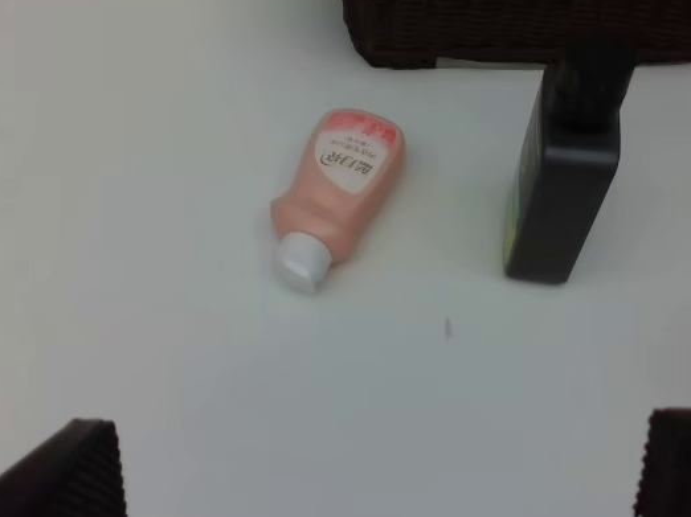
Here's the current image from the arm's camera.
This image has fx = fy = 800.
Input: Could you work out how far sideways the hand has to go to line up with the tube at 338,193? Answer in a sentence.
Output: Lining my fingers up with the tube at 338,193 takes a sideways move of 1.3 centimetres left.
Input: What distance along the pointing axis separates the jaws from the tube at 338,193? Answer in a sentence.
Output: Measured along the approach axis, the fingertips are short of the tube at 338,193 by 30.1 centimetres.
